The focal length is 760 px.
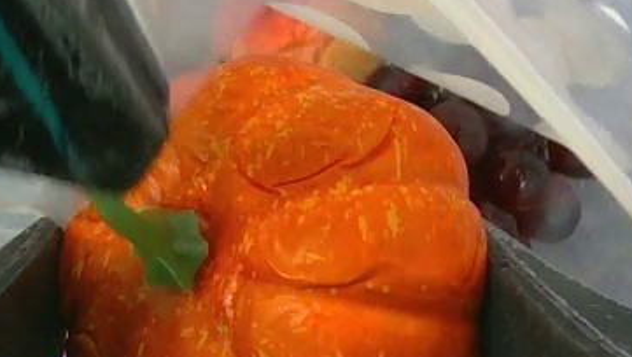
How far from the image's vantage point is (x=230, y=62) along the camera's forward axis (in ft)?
0.437

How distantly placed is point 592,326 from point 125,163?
60 millimetres

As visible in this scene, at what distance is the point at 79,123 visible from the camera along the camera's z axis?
83 millimetres

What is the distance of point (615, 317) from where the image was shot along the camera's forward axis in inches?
3.82

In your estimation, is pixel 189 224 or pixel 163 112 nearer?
pixel 163 112

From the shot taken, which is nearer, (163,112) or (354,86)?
(163,112)

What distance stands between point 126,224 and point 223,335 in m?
0.022

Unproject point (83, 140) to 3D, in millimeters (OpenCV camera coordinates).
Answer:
(-27, -4, 85)

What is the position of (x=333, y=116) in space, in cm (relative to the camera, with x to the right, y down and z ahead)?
(0.3, -1.0, 11.7)

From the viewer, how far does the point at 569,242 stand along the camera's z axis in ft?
0.915

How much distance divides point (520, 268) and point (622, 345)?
0.029 m

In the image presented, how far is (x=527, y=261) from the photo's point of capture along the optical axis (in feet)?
0.392

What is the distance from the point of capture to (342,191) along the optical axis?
112mm

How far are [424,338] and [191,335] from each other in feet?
0.112

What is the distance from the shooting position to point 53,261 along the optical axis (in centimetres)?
12.5

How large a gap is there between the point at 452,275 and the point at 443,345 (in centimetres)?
1.0

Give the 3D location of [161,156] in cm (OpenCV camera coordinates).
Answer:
(-2.5, -0.4, 12.3)

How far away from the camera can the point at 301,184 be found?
114mm

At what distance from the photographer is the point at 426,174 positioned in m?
0.118

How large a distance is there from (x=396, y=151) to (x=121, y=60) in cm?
5.0
